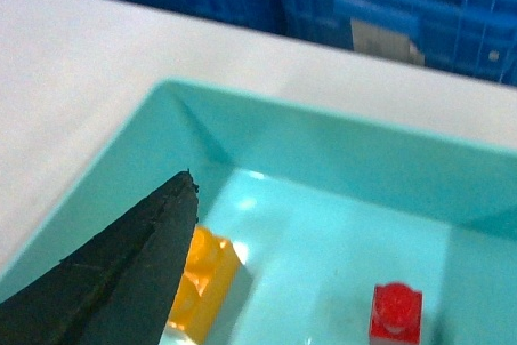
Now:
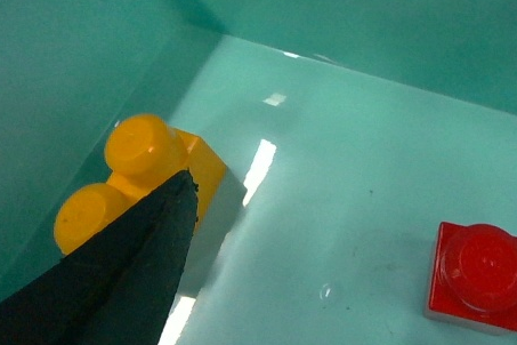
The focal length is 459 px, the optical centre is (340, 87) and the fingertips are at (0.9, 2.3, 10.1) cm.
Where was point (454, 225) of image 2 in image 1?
[381, 285]
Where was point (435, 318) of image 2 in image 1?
[373, 344]
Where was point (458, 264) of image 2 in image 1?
[382, 305]
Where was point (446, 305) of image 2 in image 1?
[377, 333]
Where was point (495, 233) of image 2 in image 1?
[403, 286]
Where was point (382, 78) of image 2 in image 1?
[341, 196]
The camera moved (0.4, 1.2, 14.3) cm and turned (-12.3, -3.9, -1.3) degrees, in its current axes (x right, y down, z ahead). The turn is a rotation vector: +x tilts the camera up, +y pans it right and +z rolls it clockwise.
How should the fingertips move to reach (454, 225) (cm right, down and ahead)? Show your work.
In image 1: (381, 285)
Lens distortion: small
With the camera's turn undone = (381, 285) rotated by (12.3, 3.9, 1.3) degrees = (406, 179)
Parallax in x = 406 - 454 = -48 px
Pixels from centre = 406 - 340 = 66 px
Depth = (focal length × move right - pixels from centre × move ahead) / parallax = (459 × 0.4 - 66 × 14.3) / (-48) = (183.6 - 943.8) / (-48) = -760.2 / (-48) = 15.8 cm
Right of the camera = (x - centre x) × depth / focal length = (454 - 340) × 15.8 / 459 = 3.9 cm
Down from the camera = (y - centre y) × depth / focal length = (225 - 87) × 15.8 / 459 = 4.8 cm
Offset = (right, down, depth) - fingertips = (3.9, 4.8, 15.8) - (0.9, 2.3, 10.1) = (3.0, 2.5, 5.7) cm
Is that point where the fingertips would close? no
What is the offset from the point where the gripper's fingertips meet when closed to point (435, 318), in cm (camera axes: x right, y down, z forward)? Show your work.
In image 1: (373, 344)
Lens distortion: small
With the camera's turn undone = (373, 344) rotated by (12.3, 3.9, 1.3) degrees = (396, 229)
Parallax in y = 229 - 318 = -89 px
Pixels from centre = 229 - 87 = 142 px
Depth = (focal length × move down - pixels from centre × move ahead) / parallax = (459 × 1.2 - 142 × 14.3) / (-89) = (550.8 - 2030.6) / (-89) = -1479.8 / (-89) = 16.6 cm
Right of the camera = (x - centre x) × depth / focal length = (435 - 340) × 16.6 / 459 = 3.4 cm
Down from the camera = (y - centre y) × depth / focal length = (318 - 87) × 16.6 / 459 = 8.4 cm
Offset = (right, down, depth) - fingertips = (3.4, 8.4, 16.6) - (0.9, 2.3, 10.1) = (2.5, 6.1, 6.5) cm
Is that point where the fingertips would close? no
